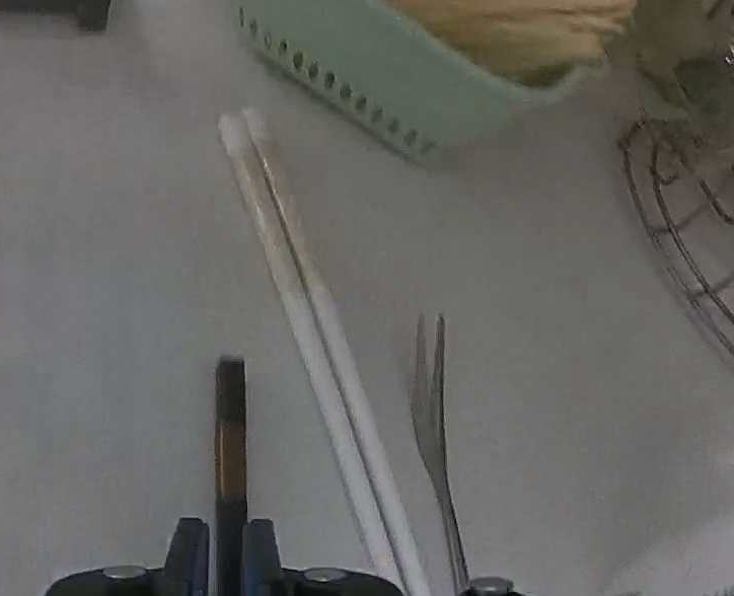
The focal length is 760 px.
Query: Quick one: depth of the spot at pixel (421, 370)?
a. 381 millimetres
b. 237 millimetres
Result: b. 237 millimetres
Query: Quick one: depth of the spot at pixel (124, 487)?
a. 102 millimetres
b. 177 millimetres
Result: b. 177 millimetres
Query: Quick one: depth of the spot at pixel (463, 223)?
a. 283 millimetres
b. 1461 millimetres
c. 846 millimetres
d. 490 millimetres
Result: a. 283 millimetres
